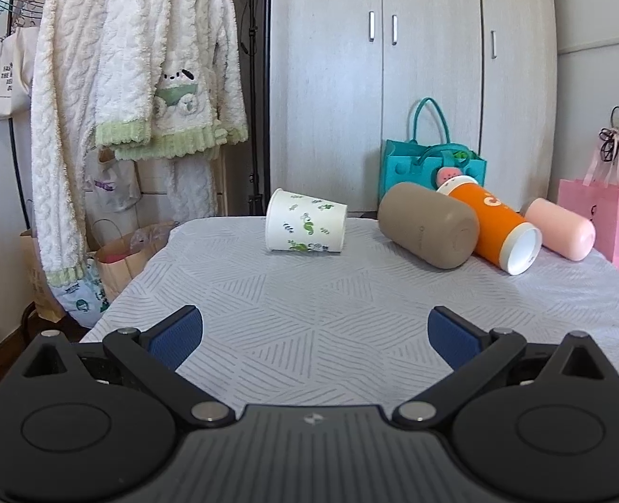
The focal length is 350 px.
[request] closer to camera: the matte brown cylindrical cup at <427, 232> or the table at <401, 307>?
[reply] The table.
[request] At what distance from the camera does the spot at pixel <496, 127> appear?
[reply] 103.8 centimeters.
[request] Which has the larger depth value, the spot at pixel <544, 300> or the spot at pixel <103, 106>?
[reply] The spot at pixel <103, 106>.
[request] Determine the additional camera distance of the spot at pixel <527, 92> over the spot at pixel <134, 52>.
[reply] 44.9 centimeters.
